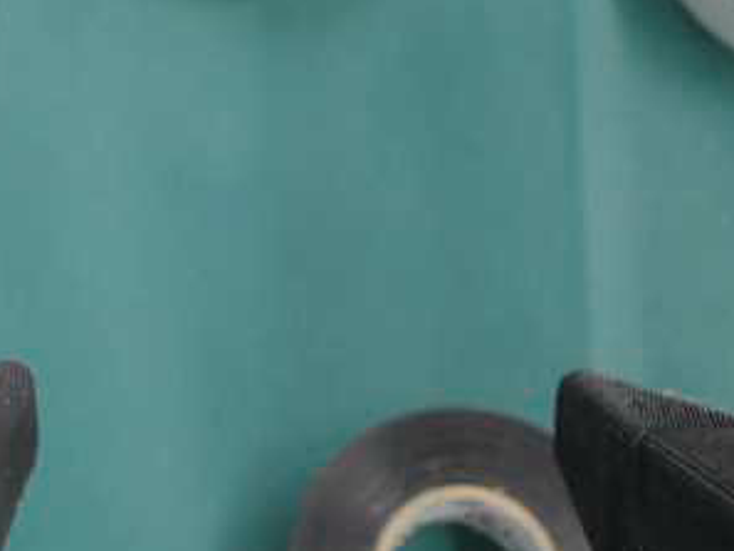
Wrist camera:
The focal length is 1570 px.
**Question:** At what distance from the camera does the spot at pixel x=557, y=211 appear in mm? Roughly is fine.
**Answer:** 358 millimetres

**Question:** How far is the spot at pixel x=418, y=357 away from the spot at pixel x=658, y=297 in mm? Roughly is fine.
**Answer:** 56 millimetres

**Question:** Depth estimate for the spot at pixel x=658, y=297, please. Use mm. Roughly is fine.
**Answer:** 352 millimetres

**Question:** Need depth of the spot at pixel x=65, y=38 from the camera. Use mm. Roughly is fine.
**Answer:** 361 millimetres

**Question:** Where along the depth axis is the spot at pixel x=379, y=77, counting from the camera in mm? Roughly is fine.
**Answer:** 367 millimetres

**Question:** What's the length of the vector from the spot at pixel x=253, y=164 to the spot at pixel x=379, y=77 in mm? Roughly is fine.
**Answer:** 37 millimetres

**Question:** Tell me the distance from the viewpoint to the spot at pixel x=596, y=92. Use mm. Roughly is fine.
**Answer:** 372 millimetres

**Question:** Find the depth of the spot at pixel x=253, y=164. Use mm. Roughly is fine.
**Answer:** 353 millimetres

